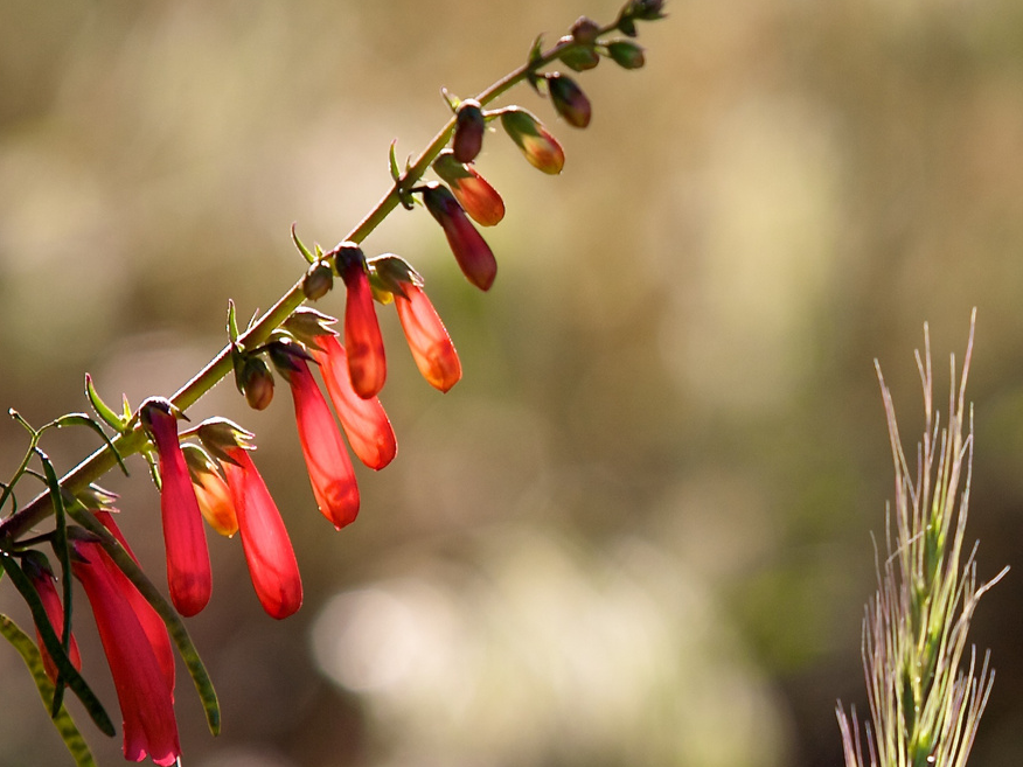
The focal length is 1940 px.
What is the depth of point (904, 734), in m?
0.21
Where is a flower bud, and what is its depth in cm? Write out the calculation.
Location: (361, 325)
Endpoints: (349, 244), (370, 397)
Size in pixels = √((370 - 349)² + (397 - 244)²) = 154 px
Physical size ≈ 1.7 cm
Depth = focal length · physical size / size in pixels = 1940 · 1.7 / 154 = 21.4 cm
